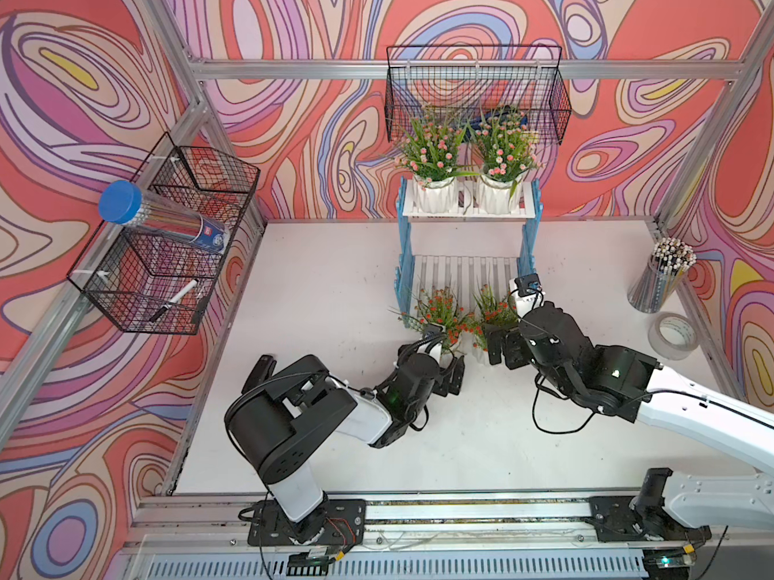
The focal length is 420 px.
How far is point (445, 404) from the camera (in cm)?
88.4
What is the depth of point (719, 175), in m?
1.038
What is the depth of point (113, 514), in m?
0.708
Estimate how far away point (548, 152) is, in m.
1.106
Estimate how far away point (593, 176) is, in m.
1.161
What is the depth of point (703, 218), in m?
1.084
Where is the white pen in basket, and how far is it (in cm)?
(164, 309), 72.3 cm
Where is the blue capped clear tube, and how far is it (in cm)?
(166, 218), 69.0 cm
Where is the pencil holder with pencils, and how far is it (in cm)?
(670, 260), 90.2 cm
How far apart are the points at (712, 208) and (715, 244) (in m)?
0.090
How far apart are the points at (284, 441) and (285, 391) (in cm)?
6.0
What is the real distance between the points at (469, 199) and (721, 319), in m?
0.687
